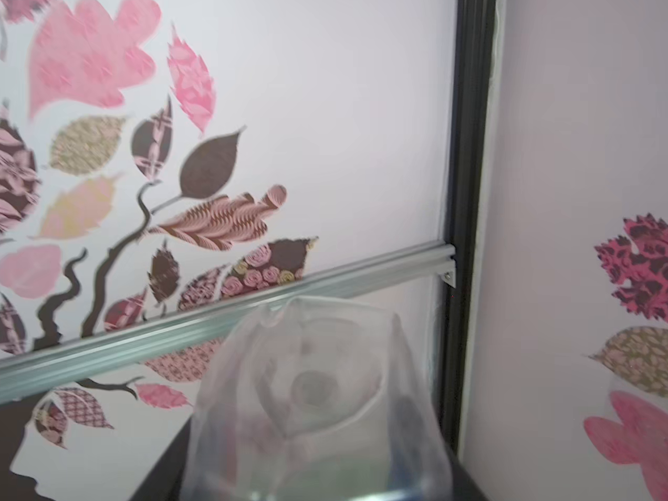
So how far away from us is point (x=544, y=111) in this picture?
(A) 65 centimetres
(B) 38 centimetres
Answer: (B) 38 centimetres
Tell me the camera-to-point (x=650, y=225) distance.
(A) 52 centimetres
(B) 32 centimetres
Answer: (B) 32 centimetres
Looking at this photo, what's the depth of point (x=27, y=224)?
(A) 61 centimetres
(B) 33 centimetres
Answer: (B) 33 centimetres
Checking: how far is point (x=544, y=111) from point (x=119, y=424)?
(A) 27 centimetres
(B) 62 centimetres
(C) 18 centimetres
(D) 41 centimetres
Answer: (B) 62 centimetres
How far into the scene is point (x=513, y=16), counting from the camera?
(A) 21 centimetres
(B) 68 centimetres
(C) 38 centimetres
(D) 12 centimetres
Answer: (C) 38 centimetres
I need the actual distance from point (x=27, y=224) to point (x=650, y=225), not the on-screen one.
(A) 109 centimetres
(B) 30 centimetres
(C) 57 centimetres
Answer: (C) 57 centimetres
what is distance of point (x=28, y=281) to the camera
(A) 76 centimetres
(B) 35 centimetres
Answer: (B) 35 centimetres
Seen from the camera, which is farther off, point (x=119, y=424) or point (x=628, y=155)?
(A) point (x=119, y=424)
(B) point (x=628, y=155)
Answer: (A) point (x=119, y=424)
